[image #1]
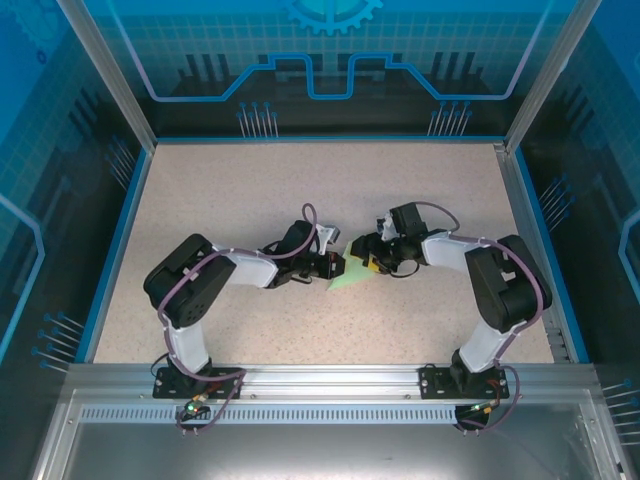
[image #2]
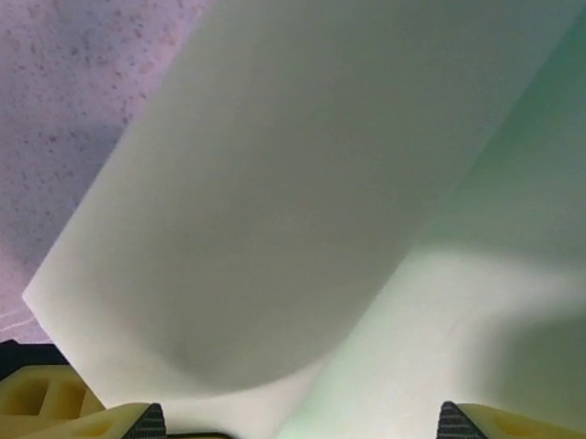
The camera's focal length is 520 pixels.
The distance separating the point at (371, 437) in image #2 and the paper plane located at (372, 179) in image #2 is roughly 2.9 inches.
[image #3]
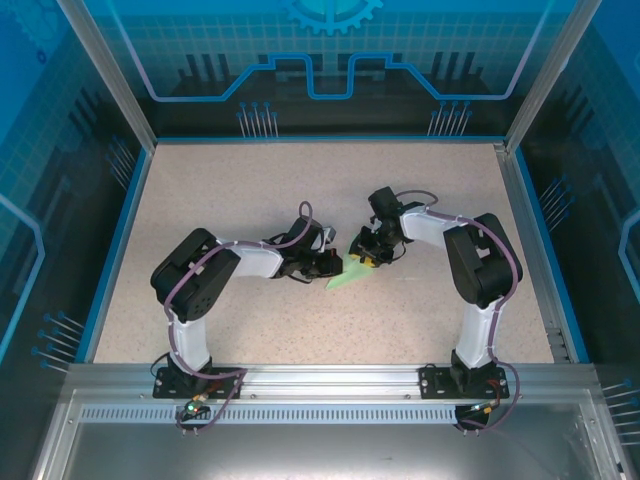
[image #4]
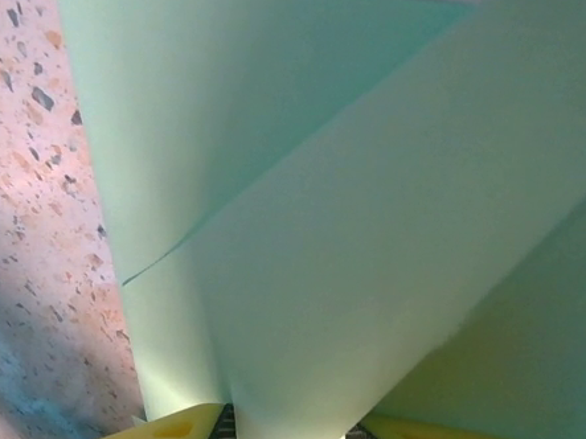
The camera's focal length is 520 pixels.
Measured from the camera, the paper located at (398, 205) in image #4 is 2.4 inches away.
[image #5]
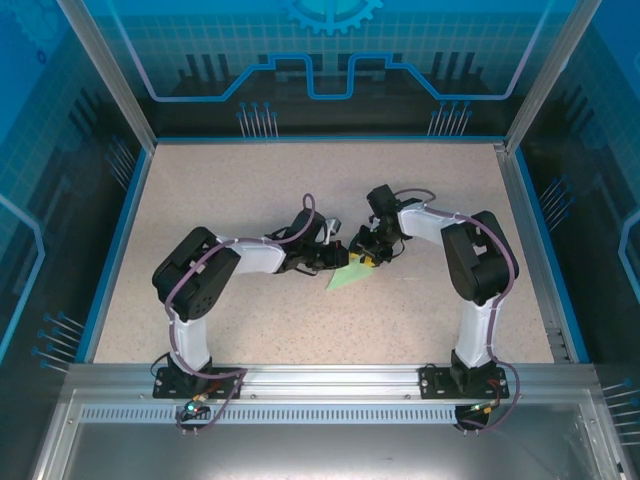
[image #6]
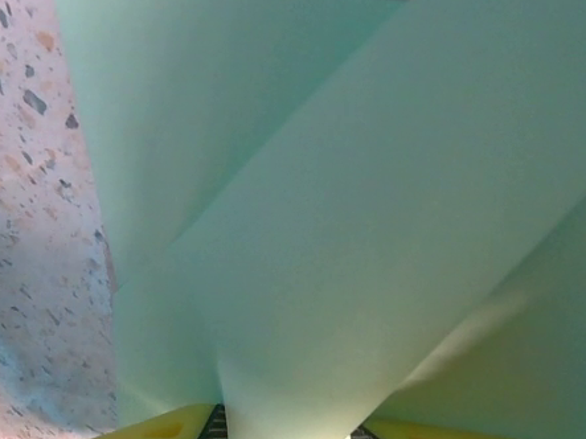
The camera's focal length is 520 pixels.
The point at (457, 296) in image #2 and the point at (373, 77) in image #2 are 1.8 inches apart.
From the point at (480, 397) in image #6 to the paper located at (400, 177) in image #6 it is 1.4 inches.
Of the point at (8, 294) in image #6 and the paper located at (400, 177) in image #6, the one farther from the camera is the point at (8, 294) in image #6.
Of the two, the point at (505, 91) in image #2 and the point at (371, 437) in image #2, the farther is the point at (371, 437) in image #2.
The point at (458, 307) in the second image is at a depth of 3.9 inches.
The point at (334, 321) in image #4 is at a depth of 3.0 inches.
